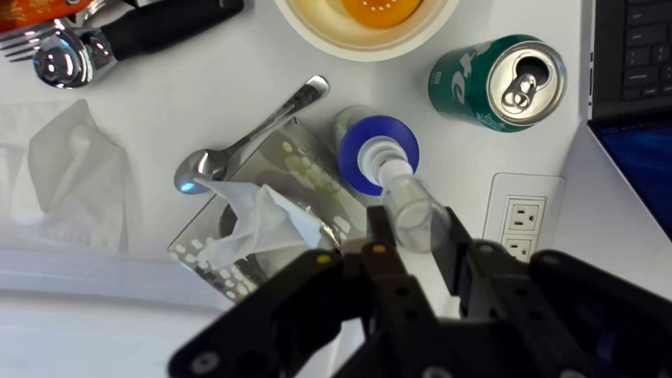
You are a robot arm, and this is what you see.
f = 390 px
Pulling the white tissue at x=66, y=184 toward the side edge of the photo it's farthest from: right or left? Return JSON. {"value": "right"}
Were the photo reflected across its vertical midline, where would the white tissue end up, left or right? Return JSON. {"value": "right"}
